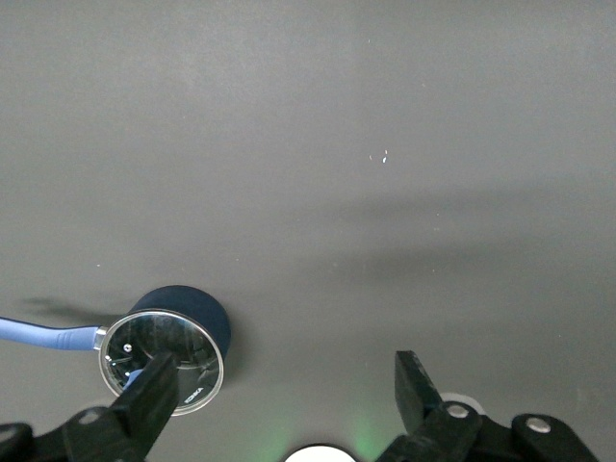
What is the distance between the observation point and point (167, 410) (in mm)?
141

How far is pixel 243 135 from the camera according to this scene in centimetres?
49.4

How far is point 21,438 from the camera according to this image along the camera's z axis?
0.323ft

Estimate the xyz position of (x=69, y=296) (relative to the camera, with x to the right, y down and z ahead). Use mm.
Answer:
(-373, 96, 572)

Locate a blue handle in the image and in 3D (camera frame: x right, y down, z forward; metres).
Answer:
[43,335], at (-0.369, 0.139, 0.511)

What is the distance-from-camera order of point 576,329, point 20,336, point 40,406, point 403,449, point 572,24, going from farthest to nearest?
point 40,406 > point 576,329 > point 20,336 > point 572,24 > point 403,449

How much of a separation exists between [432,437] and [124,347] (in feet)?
1.774

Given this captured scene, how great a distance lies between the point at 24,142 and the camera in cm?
50.0

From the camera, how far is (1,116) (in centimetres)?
49.0

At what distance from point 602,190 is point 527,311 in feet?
0.663

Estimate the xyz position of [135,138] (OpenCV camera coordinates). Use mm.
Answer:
(-235, -130, 497)

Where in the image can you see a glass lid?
(162, 345)

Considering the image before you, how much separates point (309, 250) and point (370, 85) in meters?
0.238

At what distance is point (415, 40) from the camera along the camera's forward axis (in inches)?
17.99

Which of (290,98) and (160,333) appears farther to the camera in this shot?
(160,333)

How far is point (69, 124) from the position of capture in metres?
0.492

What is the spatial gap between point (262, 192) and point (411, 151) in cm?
21.0

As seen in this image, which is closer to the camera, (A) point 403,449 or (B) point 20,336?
(A) point 403,449

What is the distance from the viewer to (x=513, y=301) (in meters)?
0.568
